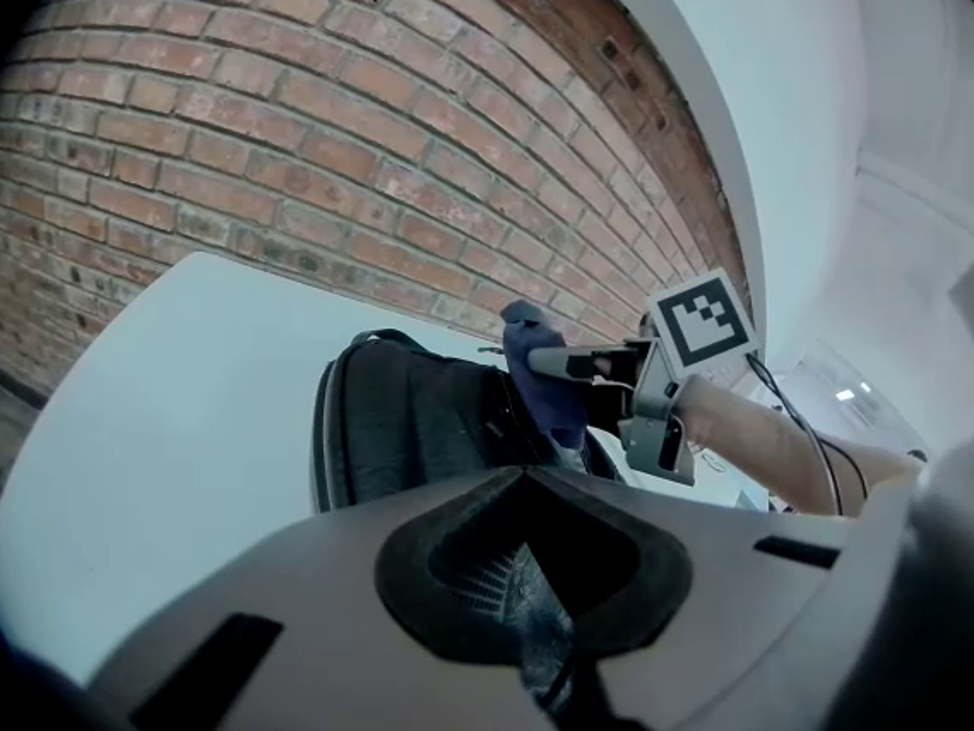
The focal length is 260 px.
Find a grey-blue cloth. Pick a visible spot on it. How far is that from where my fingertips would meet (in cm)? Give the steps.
Where the fingertips would meet: at (536, 464), depth ≈ 11.0 cm
Grey-blue cloth: at (552, 401), depth ≈ 24.5 cm
Forward = object depth − fingertip depth = 24.5 − 11.0 = 13.5 cm
Right of the fingertips ≈ 2.4 cm
Down from the fingertips ≈ 0.0 cm
Total distance = √(forward² + right² + down²) = √(13.5² + 2.4² + 0.0²) = 13.7 cm
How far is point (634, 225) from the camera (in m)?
0.56
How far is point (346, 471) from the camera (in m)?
0.10
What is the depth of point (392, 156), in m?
0.31
